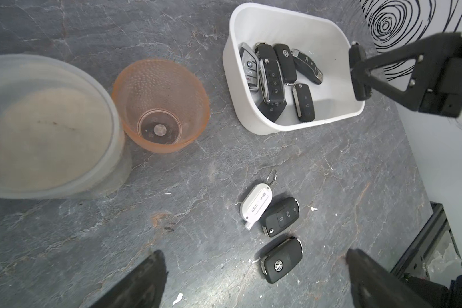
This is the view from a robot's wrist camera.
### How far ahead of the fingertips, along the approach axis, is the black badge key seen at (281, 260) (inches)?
4.1

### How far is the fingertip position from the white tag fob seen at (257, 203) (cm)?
16.4

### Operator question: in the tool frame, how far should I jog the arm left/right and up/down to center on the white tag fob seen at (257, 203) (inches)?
0.1 to the right, 3.5 down

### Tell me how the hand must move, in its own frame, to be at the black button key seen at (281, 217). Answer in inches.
1.4 to the right, 4.4 down, 5.4 forward

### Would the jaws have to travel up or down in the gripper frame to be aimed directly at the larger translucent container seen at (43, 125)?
up

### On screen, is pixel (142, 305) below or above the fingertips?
Below.

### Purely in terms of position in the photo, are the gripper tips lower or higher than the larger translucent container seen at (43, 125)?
Lower.

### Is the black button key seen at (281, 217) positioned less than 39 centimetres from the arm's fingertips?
Yes.

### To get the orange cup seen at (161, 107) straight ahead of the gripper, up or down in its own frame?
up

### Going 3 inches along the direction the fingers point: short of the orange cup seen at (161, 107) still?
Yes.

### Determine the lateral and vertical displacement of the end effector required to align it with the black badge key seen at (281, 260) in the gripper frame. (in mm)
34 to the right, 150 down

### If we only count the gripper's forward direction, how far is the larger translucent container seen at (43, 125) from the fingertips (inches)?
0.9

